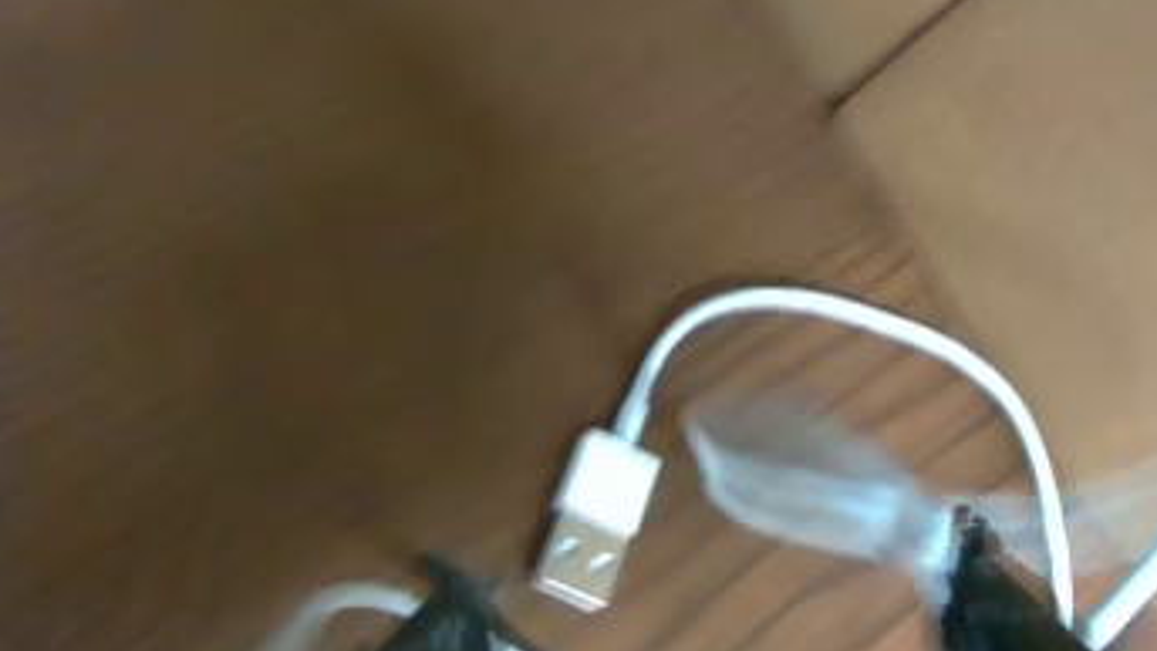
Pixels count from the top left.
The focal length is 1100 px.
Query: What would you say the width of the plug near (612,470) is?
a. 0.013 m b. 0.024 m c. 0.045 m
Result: a
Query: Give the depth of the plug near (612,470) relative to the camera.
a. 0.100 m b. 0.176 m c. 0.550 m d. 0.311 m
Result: b
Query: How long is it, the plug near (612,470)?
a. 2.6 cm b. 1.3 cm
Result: a
